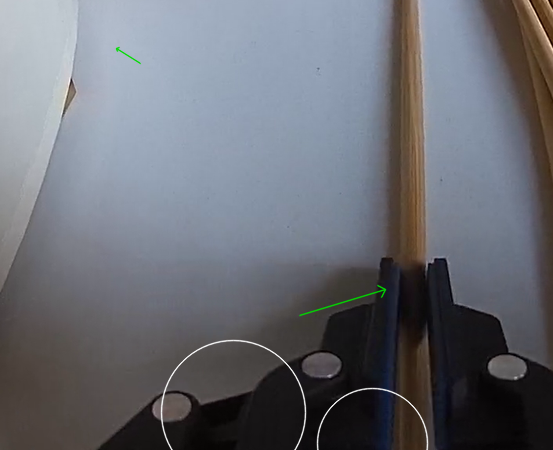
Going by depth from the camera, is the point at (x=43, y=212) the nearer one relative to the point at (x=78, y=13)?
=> Yes.
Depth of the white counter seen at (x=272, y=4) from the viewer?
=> 16.6 cm.
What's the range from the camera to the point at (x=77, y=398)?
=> 14.2 cm.
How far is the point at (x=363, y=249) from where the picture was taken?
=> 13.3 cm.
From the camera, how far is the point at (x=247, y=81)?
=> 15.8 cm.
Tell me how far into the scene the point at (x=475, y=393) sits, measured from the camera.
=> 7.5 cm.
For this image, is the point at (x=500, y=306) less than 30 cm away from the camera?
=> Yes.
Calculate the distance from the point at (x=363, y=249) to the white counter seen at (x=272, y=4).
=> 9.8 cm.
